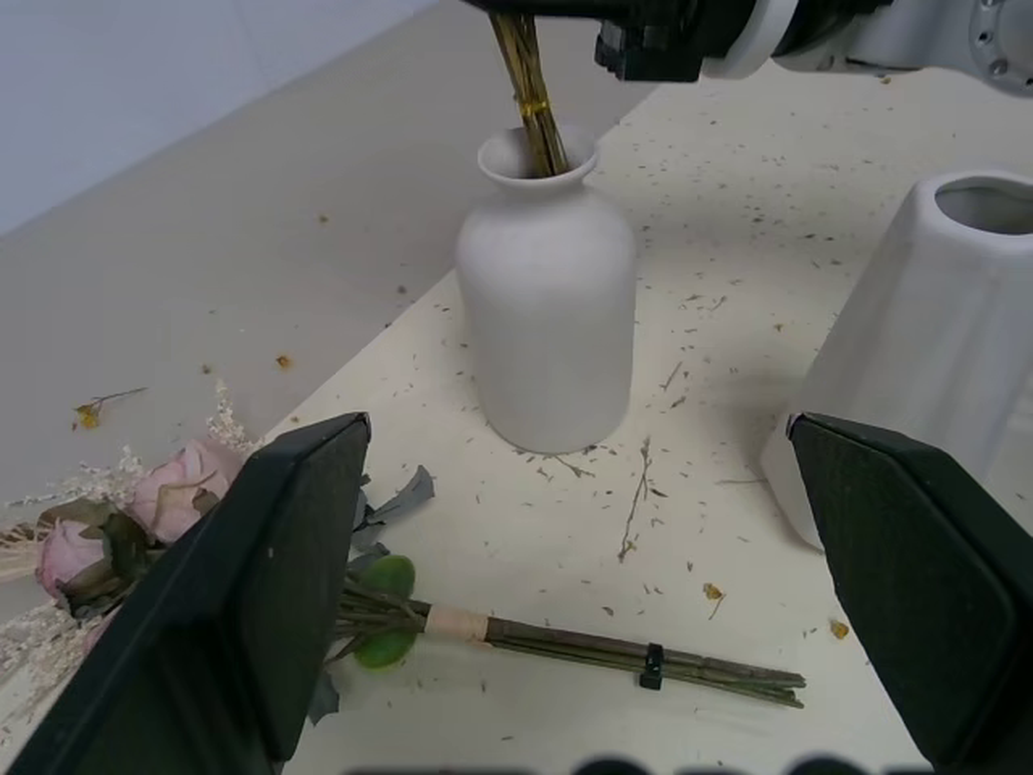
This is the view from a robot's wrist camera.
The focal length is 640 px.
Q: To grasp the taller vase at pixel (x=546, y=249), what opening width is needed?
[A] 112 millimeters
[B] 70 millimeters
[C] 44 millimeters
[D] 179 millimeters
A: [B]
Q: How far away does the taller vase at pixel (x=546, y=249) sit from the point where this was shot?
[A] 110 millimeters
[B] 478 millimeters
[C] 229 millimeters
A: [C]
